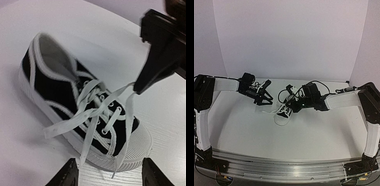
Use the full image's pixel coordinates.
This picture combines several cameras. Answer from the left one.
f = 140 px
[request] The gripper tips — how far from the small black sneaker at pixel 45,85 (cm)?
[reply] Roughly 12.6 centimeters.
